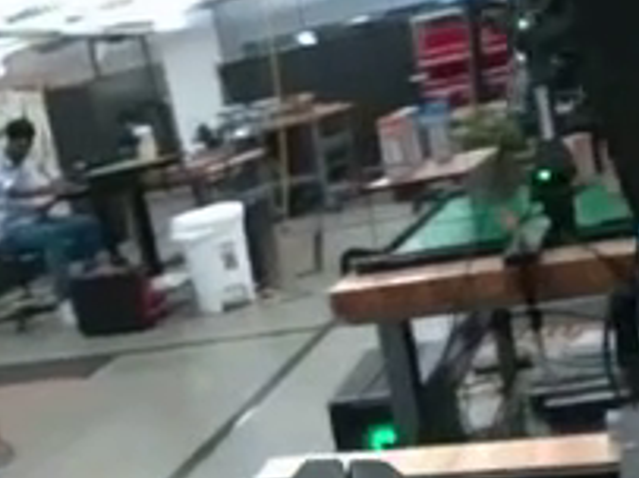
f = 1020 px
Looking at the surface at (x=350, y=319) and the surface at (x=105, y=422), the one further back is the surface at (x=105, y=422).
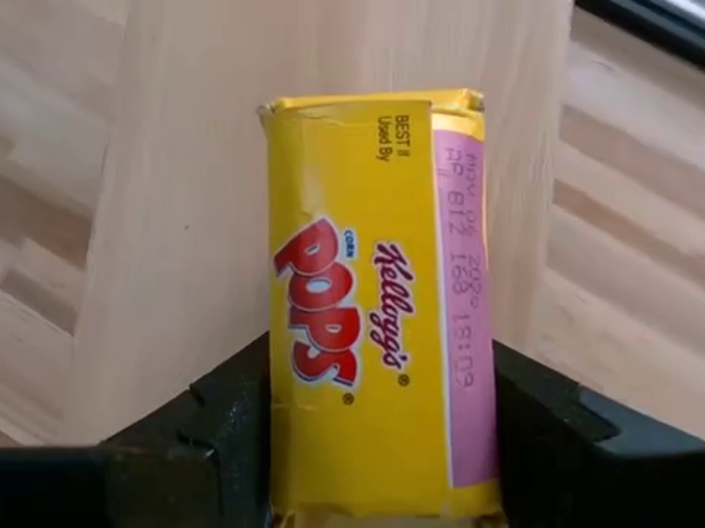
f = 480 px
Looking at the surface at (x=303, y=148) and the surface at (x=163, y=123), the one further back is the surface at (x=163, y=123).
